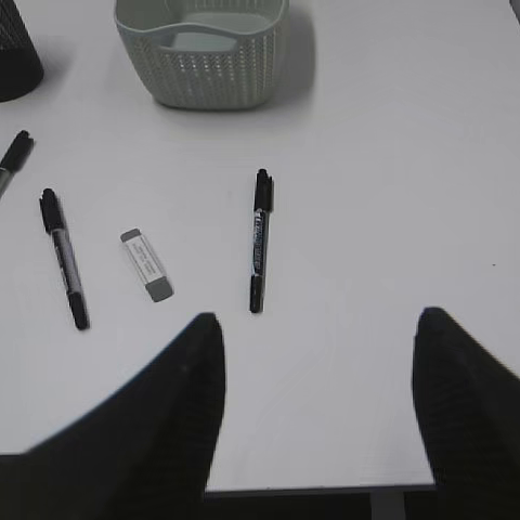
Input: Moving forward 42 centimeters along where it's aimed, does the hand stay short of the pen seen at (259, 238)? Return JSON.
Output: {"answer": false}
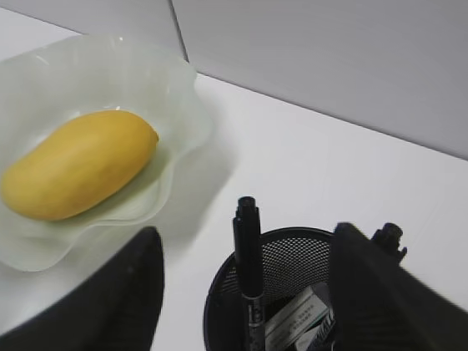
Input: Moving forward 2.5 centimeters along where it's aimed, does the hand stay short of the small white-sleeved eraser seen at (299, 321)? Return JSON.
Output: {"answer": true}
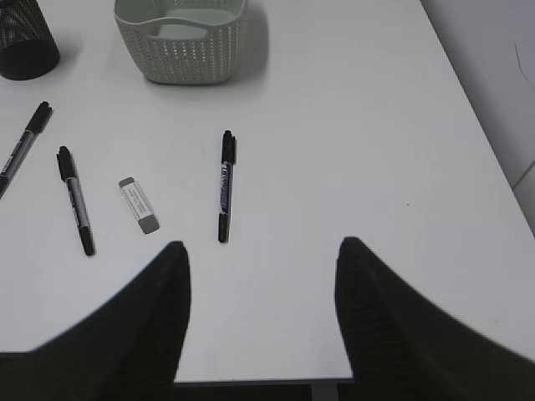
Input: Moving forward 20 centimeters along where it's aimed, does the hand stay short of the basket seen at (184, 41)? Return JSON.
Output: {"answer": true}
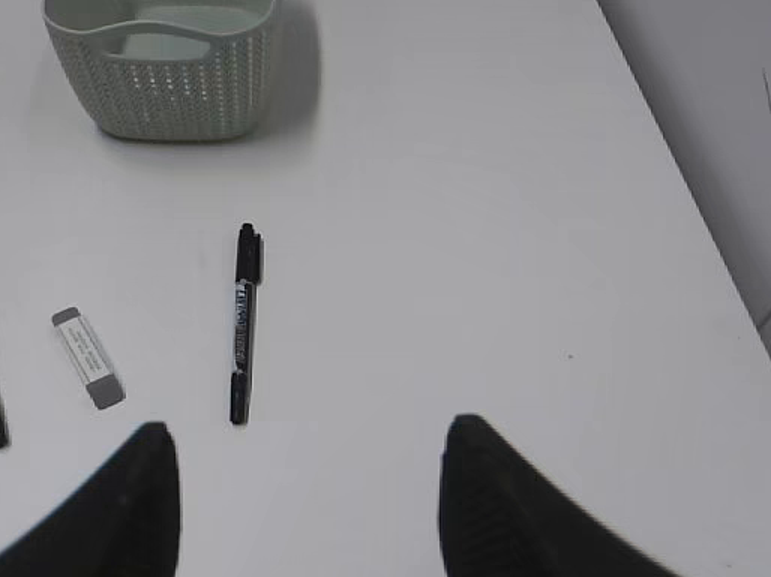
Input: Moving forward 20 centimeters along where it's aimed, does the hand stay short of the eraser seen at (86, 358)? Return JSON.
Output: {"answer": true}
